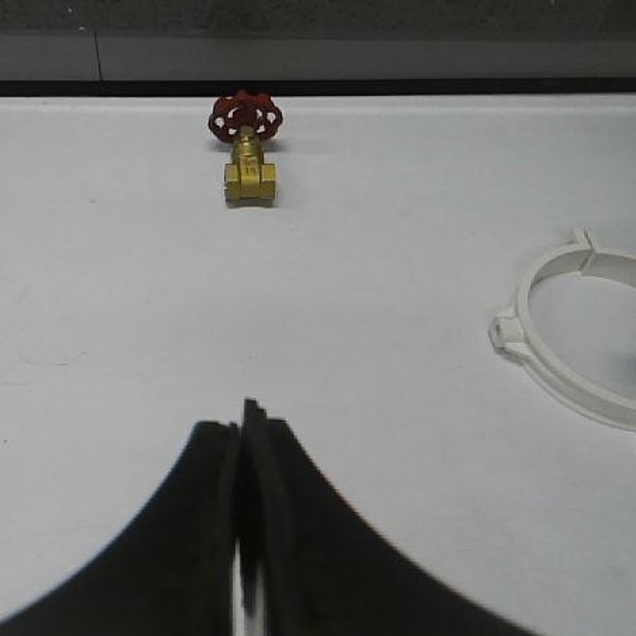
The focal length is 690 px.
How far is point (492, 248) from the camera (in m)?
0.449
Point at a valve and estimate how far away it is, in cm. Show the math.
Pixel: (244, 119)
Edges: (246, 92), (246, 198)
Span in the image = 198 - 92 = 106 px
Real span ≈ 7.3 cm
Depth = focal length · real span / span in the image = 690 · 7.3 / 106 = 47.5 cm
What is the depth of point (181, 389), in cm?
37.7
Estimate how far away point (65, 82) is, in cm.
54.5
